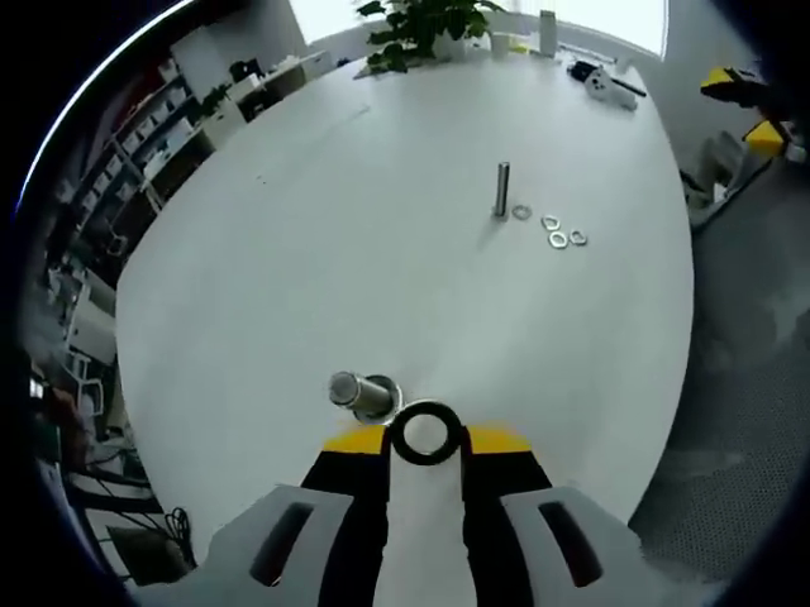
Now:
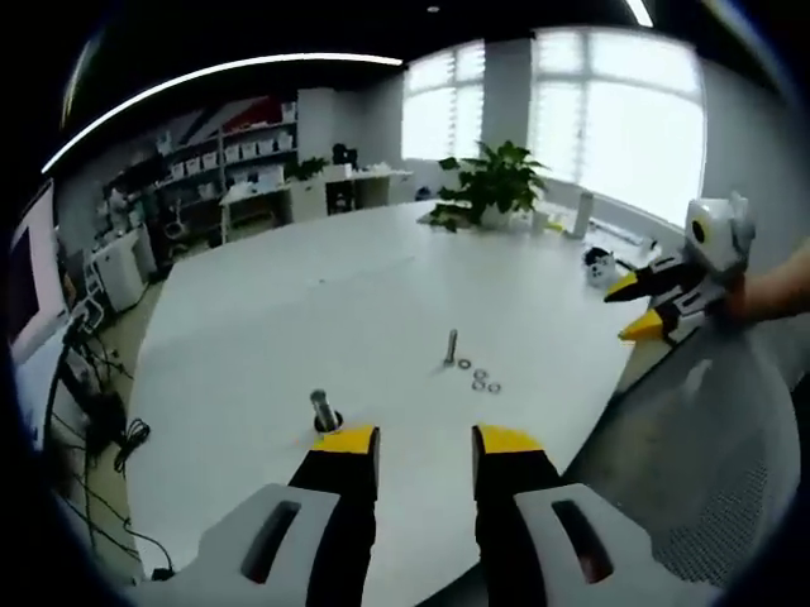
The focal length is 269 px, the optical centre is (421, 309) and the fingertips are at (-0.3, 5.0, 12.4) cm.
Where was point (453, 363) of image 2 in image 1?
[506, 216]
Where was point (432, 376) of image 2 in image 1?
[485, 241]
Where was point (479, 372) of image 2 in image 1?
[546, 221]
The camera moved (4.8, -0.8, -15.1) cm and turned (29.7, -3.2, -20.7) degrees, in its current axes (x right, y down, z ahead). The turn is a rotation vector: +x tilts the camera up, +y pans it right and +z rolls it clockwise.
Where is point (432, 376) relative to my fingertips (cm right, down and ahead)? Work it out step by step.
In image 1: (485, 241)
Lens distortion: small
Without the rotation = (485, 241) rotated by (-29.7, 3.2, 20.7) degrees = (498, 412)
Disparity in x = 498 − 432 = 66 px
Pixels from centre = 498 − 421 = 77 px
Depth = (focal length × move right − pixels from centre × move ahead) ÷ disparity = (269 × 4.8 − 77 × (-15.1)) ÷ 66 = (1291.2 − (-1162.7)) ÷ 66 = 2453.9 ÷ 66 = 37.2 cm
Right of the camera ≈ 1.5 cm
Down from the camera ≈ 9.4 cm
Offset = (right, down, depth) − fingertips = (1.5, 9.4, 37.2) − (-0.3, 5.0, 12.4) = (1.8, 4.4, 24.8) cm
If I closed now, would that point be between the fingertips? no
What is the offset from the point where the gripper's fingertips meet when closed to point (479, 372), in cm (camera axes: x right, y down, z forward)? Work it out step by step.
In image 1: (546, 221)
Lens distortion: too large to triangulate
Depth ≈ 37.4 cm
Right of the camera ≈ 8.3 cm
Down from the camera ≈ 9.1 cm
Offset = (right, down, depth) − fingertips = (8.3, 9.1, 37.4) − (-0.3, 5.0, 12.4) = (8.6, 4.1, 25.0) cm
If I closed now, would that point be between the fingertips? no
